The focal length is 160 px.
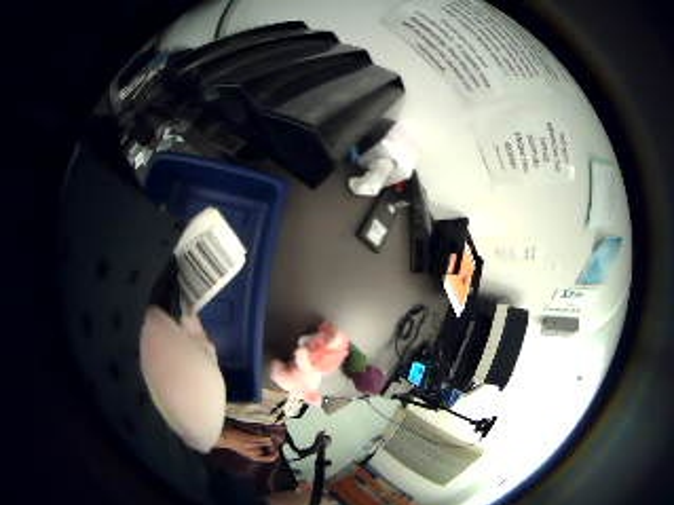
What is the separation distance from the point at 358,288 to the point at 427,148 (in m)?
0.46

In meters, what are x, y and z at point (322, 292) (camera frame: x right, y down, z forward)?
(-0.035, 0.095, 0.372)

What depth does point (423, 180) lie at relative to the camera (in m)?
0.48

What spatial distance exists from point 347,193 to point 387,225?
0.476 ft

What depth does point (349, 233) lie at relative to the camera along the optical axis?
1.348ft

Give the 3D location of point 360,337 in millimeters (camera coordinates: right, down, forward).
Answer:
(63, 236, 412)

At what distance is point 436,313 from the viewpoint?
0.57 meters

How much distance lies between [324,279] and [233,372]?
29.6 cm

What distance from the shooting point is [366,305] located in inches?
16.70

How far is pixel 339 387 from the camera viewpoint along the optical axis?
0.38 metres

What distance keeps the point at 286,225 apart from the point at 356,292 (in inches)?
9.54

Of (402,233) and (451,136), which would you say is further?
(402,233)

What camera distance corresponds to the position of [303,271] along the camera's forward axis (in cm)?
35.3

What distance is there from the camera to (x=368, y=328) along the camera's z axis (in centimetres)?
42.4

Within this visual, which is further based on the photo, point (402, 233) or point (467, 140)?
point (402, 233)

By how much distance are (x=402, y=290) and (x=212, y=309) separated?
1.663 ft

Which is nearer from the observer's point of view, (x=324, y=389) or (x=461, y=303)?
(x=324, y=389)

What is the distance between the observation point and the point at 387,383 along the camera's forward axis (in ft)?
1.47

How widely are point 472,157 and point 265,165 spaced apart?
0.55 m

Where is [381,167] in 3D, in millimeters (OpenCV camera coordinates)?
(113, -216, 367)

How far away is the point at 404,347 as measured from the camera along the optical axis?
48.2 centimetres
